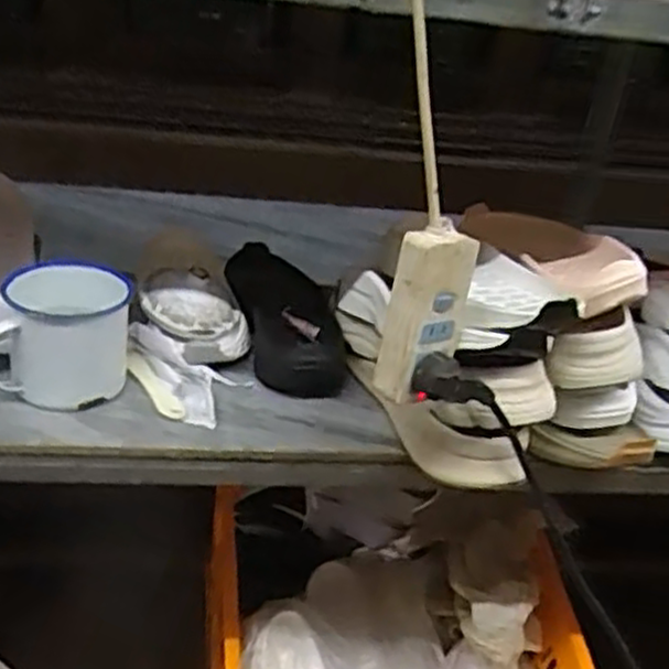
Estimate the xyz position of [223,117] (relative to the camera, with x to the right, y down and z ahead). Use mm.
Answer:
(-296, -576, 2222)

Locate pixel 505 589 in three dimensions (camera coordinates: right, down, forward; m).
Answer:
(0.202, 0.302, 0.996)

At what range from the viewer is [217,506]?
4.098ft

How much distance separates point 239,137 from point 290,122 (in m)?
0.14

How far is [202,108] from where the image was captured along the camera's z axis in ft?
7.45

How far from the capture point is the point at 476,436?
66.9 cm

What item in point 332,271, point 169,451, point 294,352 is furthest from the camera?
point 332,271

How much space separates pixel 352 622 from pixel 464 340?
59.7 cm

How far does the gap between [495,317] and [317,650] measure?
573 millimetres

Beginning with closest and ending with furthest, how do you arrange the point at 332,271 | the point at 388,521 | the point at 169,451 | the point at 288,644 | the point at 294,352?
the point at 169,451 → the point at 294,352 → the point at 288,644 → the point at 332,271 → the point at 388,521

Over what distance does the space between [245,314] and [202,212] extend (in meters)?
0.37

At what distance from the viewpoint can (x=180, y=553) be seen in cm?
143.7

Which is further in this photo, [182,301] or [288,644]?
[288,644]

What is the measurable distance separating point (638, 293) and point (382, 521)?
766mm

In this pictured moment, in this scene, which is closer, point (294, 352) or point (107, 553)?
point (294, 352)

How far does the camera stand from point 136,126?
6.754 ft

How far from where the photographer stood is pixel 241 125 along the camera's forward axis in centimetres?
221.7

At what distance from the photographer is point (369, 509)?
138.5cm

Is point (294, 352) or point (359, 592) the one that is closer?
point (294, 352)

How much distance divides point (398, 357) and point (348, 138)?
65.27 inches

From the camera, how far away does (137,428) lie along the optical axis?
70.6 cm

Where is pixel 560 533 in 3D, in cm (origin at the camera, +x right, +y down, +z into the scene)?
(30.9, 27.4, 115.5)

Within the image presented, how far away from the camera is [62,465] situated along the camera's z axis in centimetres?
68.0
